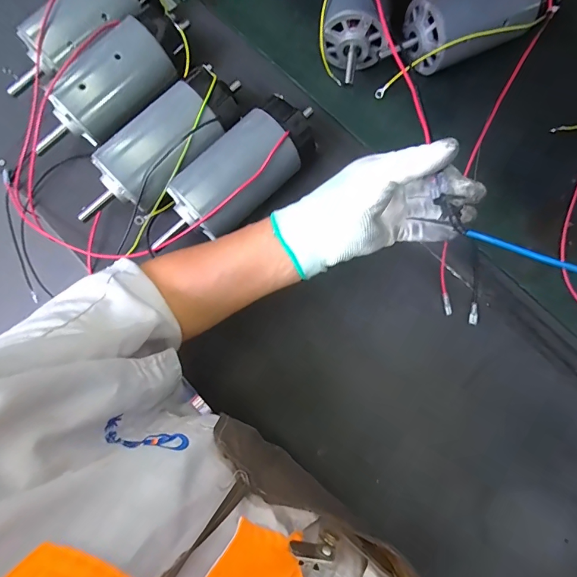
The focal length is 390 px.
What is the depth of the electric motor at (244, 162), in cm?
42.2
